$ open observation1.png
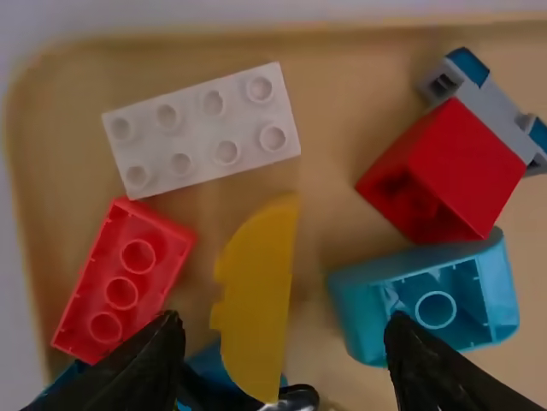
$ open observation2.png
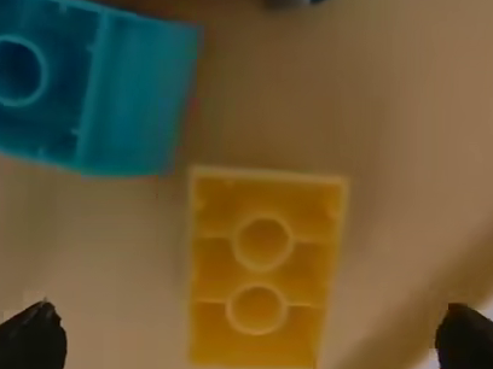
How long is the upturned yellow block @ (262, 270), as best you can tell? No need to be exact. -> Approximately 4 centimetres.
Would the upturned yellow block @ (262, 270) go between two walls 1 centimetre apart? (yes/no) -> no
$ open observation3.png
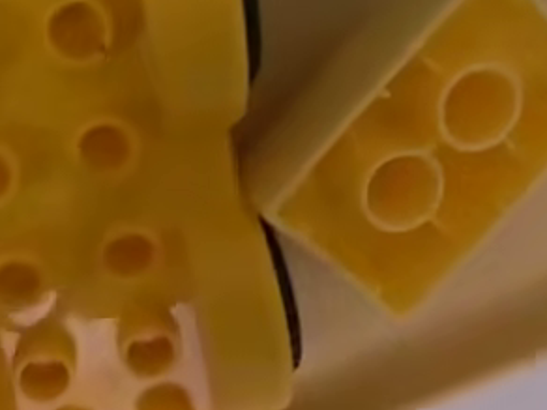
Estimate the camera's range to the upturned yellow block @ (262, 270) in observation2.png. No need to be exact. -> Somewhere near 10 centimetres.
